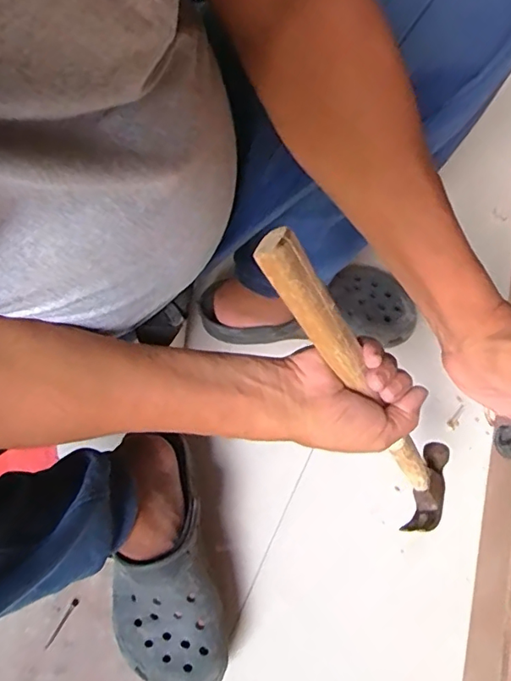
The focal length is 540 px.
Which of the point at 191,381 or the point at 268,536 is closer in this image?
the point at 191,381

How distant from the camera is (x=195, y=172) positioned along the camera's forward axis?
335 mm

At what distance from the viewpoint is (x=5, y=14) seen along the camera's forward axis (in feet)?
0.678

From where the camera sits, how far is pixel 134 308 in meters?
0.374

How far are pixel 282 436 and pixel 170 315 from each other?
0.419 feet

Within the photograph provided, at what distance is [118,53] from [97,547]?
14.07 inches

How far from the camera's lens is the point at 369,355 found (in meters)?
0.400

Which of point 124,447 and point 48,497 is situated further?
point 124,447

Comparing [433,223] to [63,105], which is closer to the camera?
[63,105]

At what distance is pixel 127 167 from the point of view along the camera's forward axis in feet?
0.930

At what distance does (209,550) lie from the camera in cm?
57.3

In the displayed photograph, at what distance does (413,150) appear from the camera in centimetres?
35.0

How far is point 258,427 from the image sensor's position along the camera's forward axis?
1.226ft

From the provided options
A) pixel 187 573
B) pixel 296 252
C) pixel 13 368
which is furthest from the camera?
pixel 187 573

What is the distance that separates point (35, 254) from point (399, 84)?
24.5cm

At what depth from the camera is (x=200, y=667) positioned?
49.3 cm

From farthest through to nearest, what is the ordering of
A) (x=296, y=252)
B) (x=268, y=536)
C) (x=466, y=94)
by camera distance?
(x=268, y=536) > (x=466, y=94) > (x=296, y=252)

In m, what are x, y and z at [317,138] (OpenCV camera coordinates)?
(0.042, -0.136, 0.370)

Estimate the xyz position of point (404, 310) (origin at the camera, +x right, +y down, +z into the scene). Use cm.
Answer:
(19.4, -3.8, 69.9)

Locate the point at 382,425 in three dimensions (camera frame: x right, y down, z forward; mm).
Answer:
(93, 63, 392)

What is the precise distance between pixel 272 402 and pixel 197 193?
0.149m

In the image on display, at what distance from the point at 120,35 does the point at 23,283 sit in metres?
0.143

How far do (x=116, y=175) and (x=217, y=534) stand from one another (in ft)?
1.441
